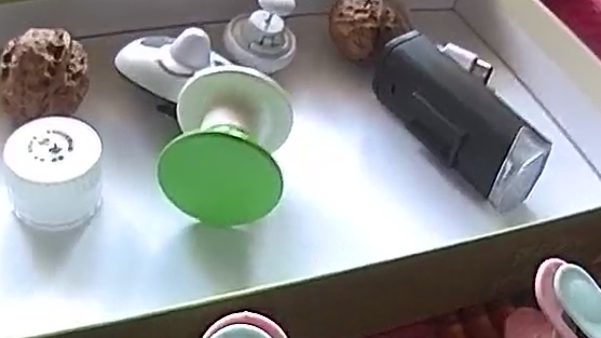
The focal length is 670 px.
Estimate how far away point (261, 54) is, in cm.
22.3
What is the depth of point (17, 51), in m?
0.18
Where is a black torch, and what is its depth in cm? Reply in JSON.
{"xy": [461, 118], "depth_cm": 19.9}
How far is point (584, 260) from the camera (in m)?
0.19
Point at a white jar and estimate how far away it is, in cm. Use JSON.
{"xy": [55, 175], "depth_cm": 16.5}
